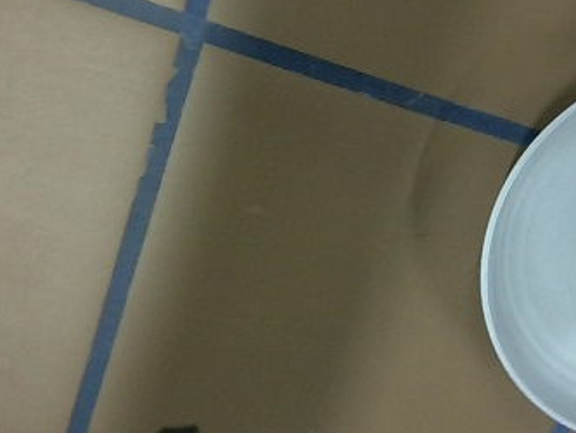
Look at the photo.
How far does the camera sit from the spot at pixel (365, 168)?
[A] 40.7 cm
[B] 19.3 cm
A
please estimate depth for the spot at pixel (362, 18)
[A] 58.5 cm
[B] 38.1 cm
B
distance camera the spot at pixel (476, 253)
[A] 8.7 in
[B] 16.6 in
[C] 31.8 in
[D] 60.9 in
B
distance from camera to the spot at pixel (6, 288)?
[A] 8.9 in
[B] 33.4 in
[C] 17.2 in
C
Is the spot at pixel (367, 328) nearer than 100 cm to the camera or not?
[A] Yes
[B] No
A
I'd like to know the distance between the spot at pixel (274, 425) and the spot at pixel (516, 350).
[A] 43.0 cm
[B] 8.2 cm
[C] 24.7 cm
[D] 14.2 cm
D
